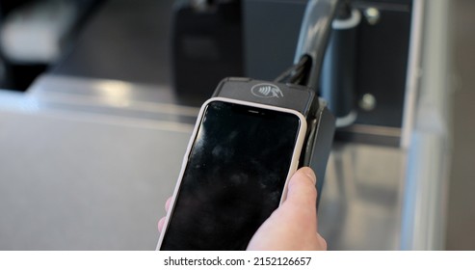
What depth would a depth sensor at the camera report for the smartphone?
Around 738 mm
How far off is pixel [440, 121] from the smartphone at [232, 175]?
Around 363 mm
Work out whether pixel [294, 210] or pixel [376, 192] is the more distant one.
Pixel [376, 192]
Does pixel [383, 19] sit beyond the 2100 mm mark from the camera?
No
What depth would a depth sensor at the camera report for pixel [440, 121]?
Around 1033 mm
What distance separates pixel [383, 19] from pixel [294, 210]?
Around 395 mm
